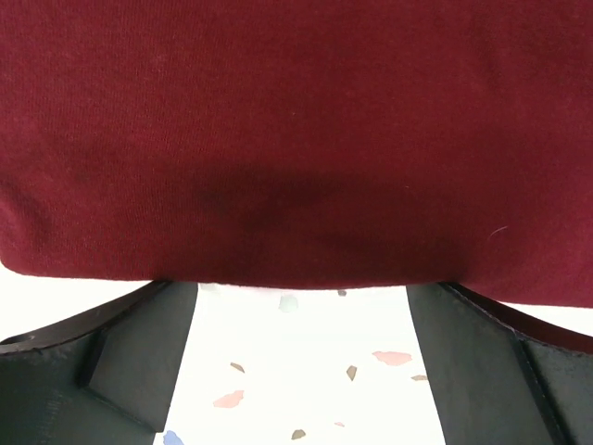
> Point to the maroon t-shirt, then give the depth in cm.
<296, 139>, 10.5 cm
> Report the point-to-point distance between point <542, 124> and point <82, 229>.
14.3 cm
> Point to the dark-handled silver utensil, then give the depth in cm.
not in frame
